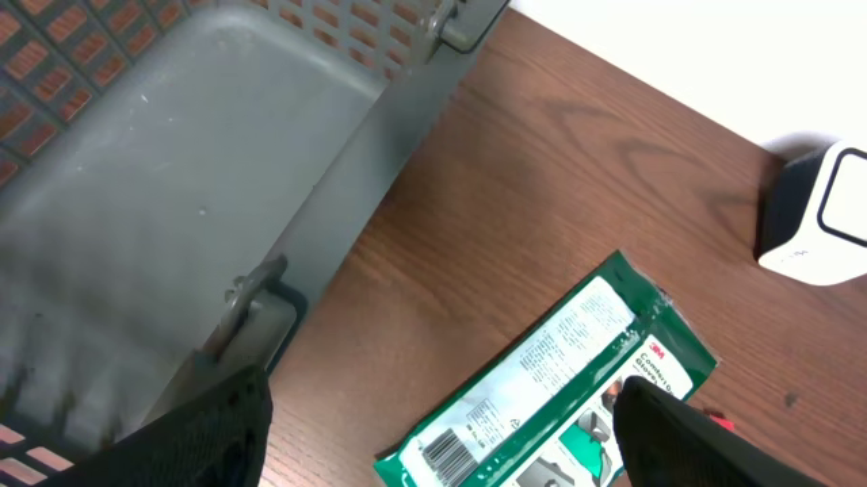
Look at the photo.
Input: From which side should air be blown at the grey plastic basket located at [214, 129] to move it away from the photo's middle, right or left?
Output: Right
Input: If a hook dragged the grey plastic basket located at [214, 129] horizontally until it reached the nearer side edge of the picture, would it move left or right?
Output: Left
